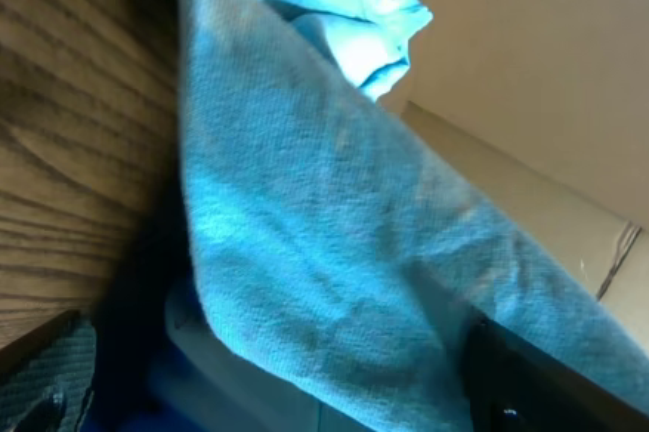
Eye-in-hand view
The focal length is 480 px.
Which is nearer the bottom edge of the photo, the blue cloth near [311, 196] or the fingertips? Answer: the fingertips
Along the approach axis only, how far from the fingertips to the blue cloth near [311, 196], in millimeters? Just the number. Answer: 9
